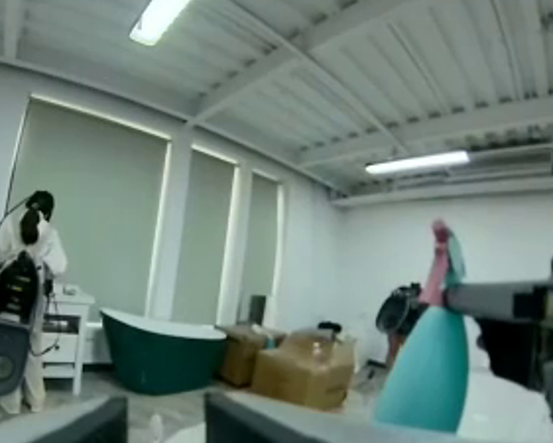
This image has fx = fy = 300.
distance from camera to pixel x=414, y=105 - 2.95m.
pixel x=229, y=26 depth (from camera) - 2.01m.
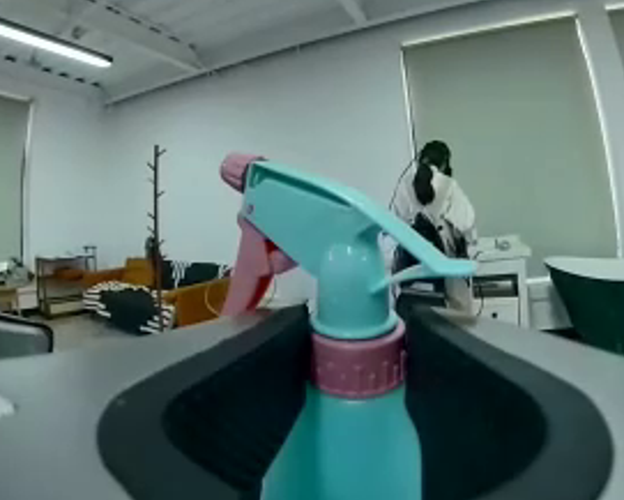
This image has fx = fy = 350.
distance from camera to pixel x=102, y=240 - 4.56m.
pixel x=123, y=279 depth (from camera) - 3.90m.
